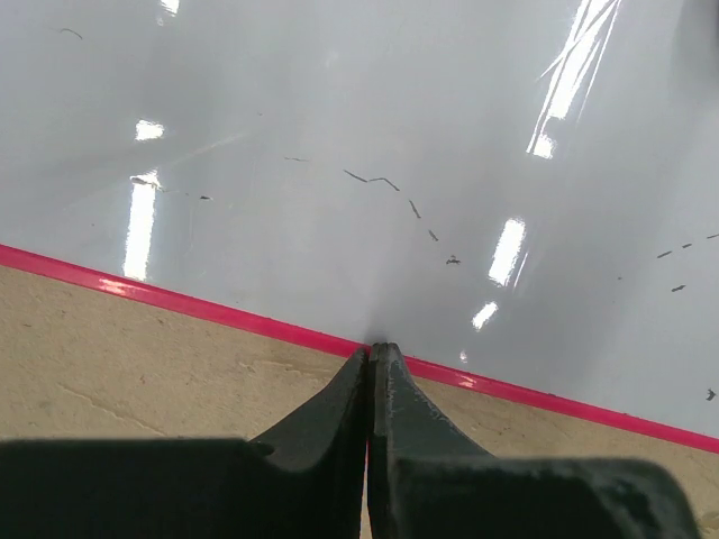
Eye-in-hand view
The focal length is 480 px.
Report the depth value at the spot at pixel (226, 51). A rough figure will do.

Approx. 13 centimeters.

What's the distance to the spot at pixel (215, 29) from the camera position? A rough figure will do.

Approx. 12 centimeters.

Distance of the spot at pixel (262, 155) from the lens? A rough figure will do.

Approx. 13 centimeters.

